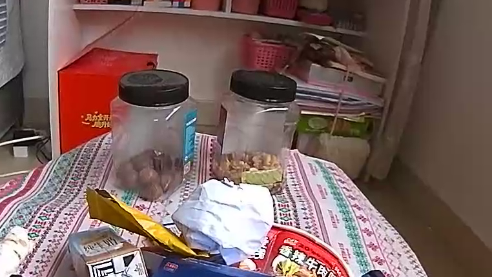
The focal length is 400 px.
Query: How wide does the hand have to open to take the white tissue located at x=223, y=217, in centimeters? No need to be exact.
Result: 7 cm.
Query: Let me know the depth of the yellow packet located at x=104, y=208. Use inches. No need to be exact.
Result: 14 in.
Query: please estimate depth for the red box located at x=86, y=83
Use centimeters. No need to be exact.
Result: 104 cm.
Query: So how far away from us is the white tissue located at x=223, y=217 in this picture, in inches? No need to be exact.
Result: 13 in.
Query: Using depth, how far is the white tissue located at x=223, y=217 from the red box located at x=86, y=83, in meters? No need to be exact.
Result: 0.83 m.
